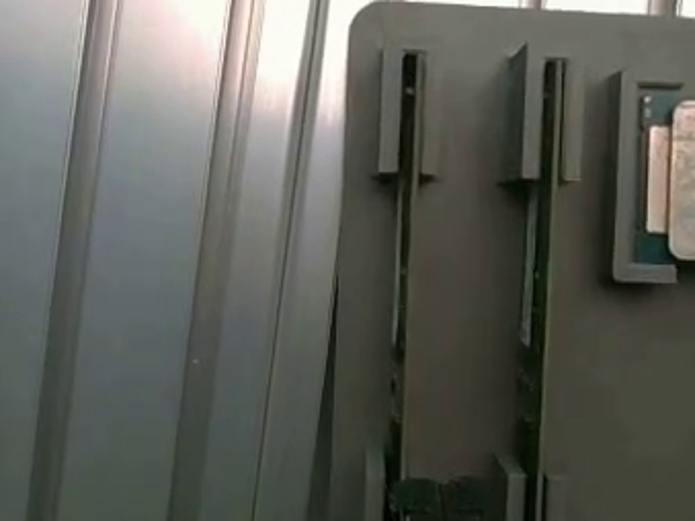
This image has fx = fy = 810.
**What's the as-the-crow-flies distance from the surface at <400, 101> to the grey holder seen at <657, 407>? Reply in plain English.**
Just about 112 millimeters.

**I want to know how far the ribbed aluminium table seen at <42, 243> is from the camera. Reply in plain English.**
The camera is 231 millimeters from the ribbed aluminium table seen at <42, 243>.

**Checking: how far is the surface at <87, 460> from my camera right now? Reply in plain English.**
It's about 233 millimeters away.

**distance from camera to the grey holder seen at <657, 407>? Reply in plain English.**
224 millimeters from the camera.

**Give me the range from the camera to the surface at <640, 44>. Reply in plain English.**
221 millimeters or so.

